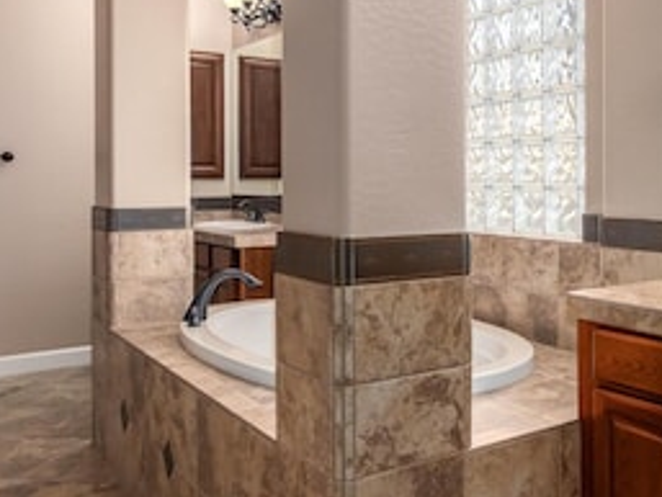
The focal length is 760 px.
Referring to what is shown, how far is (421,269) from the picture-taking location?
1510mm

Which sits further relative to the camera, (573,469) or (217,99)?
(217,99)

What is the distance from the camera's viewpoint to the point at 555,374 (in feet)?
7.25

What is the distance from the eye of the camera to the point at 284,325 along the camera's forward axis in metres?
1.66

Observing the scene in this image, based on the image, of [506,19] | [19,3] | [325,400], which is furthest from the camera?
[19,3]

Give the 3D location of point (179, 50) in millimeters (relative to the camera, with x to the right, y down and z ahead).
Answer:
(-574, -798, 3197)

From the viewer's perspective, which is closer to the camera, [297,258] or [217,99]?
[297,258]

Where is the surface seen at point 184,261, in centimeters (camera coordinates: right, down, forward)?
(-55, 4, 327)

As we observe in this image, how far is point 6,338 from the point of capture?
15.6ft

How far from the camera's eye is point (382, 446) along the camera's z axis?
1499 millimetres

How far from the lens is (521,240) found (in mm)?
2653

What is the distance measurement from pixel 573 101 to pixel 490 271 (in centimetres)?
71

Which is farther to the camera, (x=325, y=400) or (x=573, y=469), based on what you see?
(x=573, y=469)

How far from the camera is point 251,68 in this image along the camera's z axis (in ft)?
16.6

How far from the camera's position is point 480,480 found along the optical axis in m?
1.63

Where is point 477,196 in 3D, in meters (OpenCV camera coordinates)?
(0.62, -0.22, 3.15)

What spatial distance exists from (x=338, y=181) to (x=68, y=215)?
3.67 metres

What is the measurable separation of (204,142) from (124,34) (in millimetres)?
1959

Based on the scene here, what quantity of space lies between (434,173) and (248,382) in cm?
98

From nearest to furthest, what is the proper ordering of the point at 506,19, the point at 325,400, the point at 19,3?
the point at 325,400 → the point at 506,19 → the point at 19,3

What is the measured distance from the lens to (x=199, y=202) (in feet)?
16.8

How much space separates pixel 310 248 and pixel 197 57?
3.76 m

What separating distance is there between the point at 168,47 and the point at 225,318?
109cm
